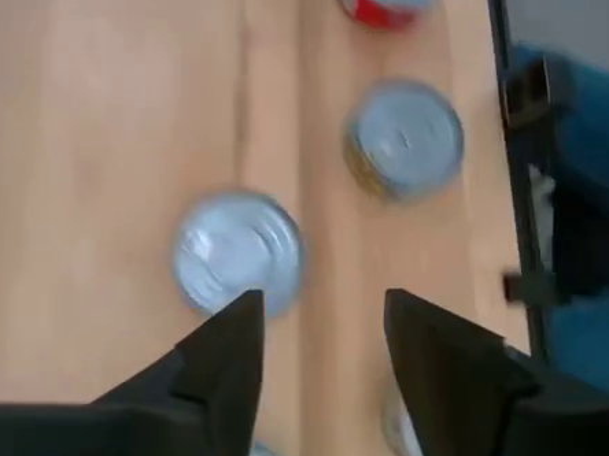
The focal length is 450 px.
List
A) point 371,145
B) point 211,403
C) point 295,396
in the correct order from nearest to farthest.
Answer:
point 211,403 < point 295,396 < point 371,145

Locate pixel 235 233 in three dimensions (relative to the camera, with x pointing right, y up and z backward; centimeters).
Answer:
(-4.4, -0.4, -28.1)

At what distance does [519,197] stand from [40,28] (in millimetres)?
395

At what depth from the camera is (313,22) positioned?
37.1cm

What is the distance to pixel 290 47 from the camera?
360 mm

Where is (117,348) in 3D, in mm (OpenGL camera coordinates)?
(-120, -77, -275)

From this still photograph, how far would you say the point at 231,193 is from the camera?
0.29m

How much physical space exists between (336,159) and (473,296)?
5.90 inches

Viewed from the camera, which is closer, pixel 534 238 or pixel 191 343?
pixel 191 343

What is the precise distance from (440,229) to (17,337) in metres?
0.31

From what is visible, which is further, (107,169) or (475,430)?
(107,169)

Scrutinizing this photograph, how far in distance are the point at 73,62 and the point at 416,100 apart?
0.25m

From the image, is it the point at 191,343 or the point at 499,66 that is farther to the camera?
the point at 499,66

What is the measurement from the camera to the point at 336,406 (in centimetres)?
30.2

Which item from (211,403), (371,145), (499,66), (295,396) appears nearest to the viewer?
(211,403)

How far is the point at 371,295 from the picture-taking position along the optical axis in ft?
1.07

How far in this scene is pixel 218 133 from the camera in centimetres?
32.7

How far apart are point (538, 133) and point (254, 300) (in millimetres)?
359

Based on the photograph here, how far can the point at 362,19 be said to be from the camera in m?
0.38

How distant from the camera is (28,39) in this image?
30.8cm

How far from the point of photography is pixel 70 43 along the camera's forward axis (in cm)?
31.5

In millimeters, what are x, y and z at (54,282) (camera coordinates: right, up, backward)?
(-161, -35, -274)

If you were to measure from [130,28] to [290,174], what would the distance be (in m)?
0.16
